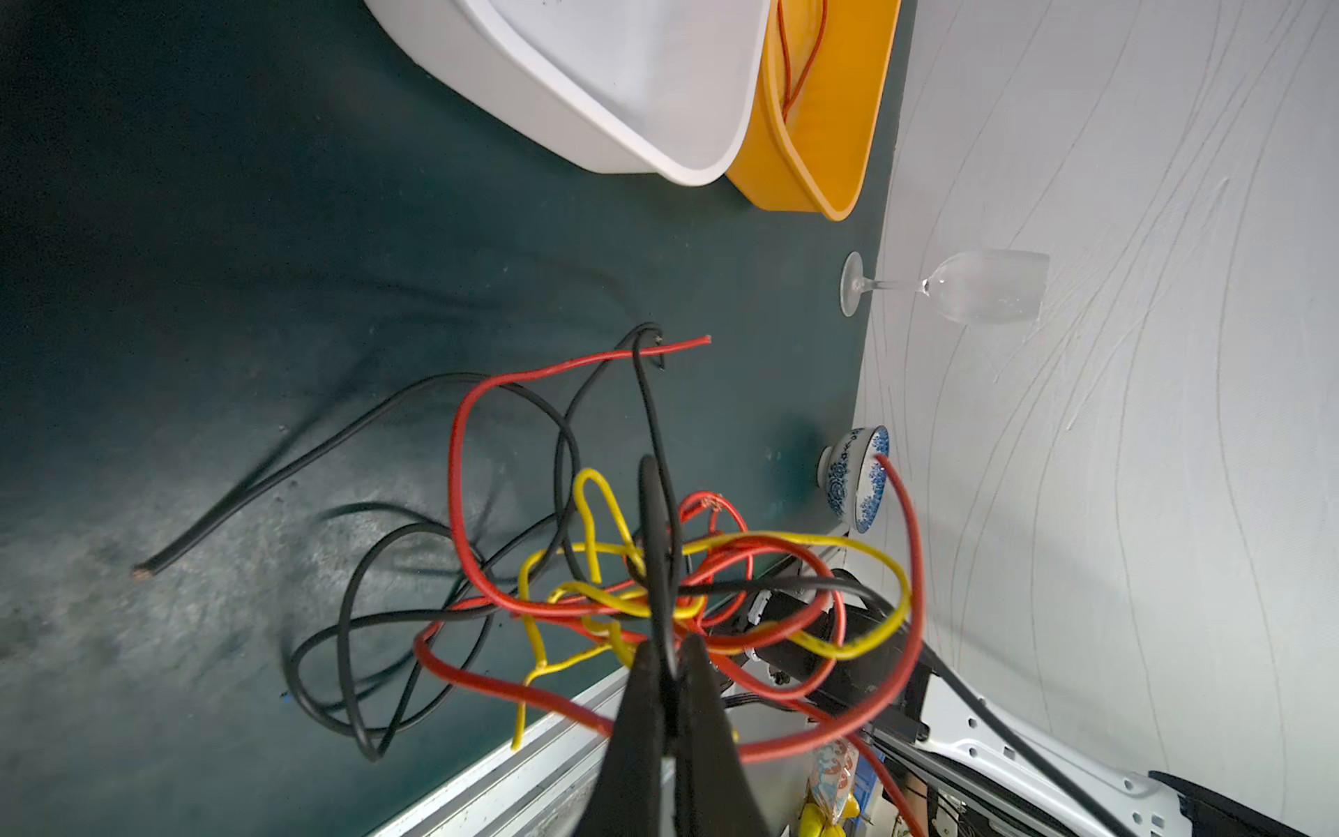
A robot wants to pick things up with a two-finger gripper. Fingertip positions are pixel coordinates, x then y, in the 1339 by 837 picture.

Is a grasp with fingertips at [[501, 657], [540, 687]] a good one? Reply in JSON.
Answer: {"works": false, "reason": "blocked"}

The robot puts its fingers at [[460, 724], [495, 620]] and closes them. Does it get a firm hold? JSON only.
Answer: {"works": true}

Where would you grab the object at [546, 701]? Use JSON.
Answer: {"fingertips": [[496, 718], [527, 628]]}

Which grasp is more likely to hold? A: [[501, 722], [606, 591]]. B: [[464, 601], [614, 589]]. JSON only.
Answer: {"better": "B", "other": "slips"}

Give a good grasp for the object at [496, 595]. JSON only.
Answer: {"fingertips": [[432, 644], [554, 518]]}

